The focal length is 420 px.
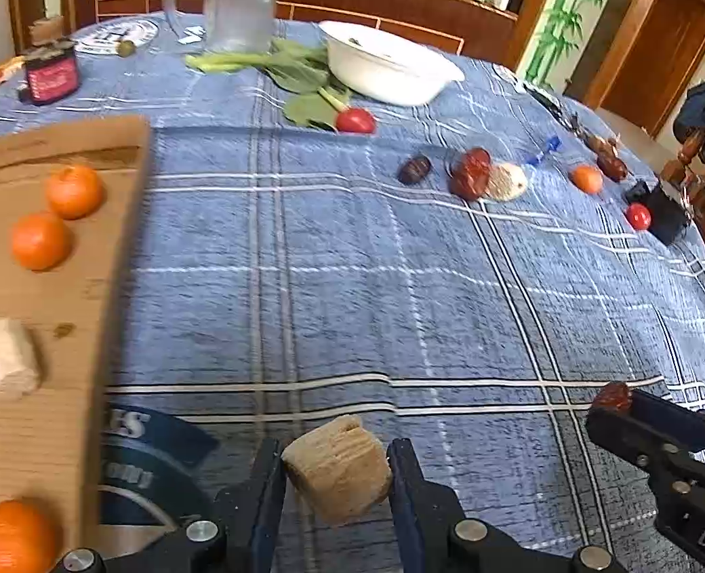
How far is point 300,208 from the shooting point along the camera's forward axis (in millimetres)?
256

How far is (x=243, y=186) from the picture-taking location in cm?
26.2

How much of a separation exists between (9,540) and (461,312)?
9.36 inches

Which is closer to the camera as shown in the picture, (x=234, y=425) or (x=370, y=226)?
(x=234, y=425)

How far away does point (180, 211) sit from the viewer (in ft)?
0.776

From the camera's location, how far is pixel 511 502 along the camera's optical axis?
16.2 cm

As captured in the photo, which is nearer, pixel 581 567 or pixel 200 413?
pixel 581 567

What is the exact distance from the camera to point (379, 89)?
365mm

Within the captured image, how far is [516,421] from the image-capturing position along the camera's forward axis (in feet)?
0.630

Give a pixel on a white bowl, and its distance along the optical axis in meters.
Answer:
(386, 68), 0.341 meters

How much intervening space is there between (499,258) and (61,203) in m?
0.279

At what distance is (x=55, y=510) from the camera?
0.114 metres

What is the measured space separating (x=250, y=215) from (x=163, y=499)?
167mm

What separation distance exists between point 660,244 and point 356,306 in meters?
0.375

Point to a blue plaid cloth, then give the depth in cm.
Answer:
(406,306), 22.4 cm

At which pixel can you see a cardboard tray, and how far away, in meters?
(114,263), 0.162 meters

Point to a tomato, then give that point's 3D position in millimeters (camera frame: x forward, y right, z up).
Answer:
[355,121], at (309, 3, 130)

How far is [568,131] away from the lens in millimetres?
504

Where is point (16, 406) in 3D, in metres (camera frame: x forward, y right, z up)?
(0.135, -0.149, -0.048)

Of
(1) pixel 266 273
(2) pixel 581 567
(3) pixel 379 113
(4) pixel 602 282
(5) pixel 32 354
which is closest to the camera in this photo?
(2) pixel 581 567

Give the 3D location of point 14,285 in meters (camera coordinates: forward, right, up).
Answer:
(0.173, -0.184, 0.008)

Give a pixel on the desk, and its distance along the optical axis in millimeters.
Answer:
(338, 306), 212 millimeters
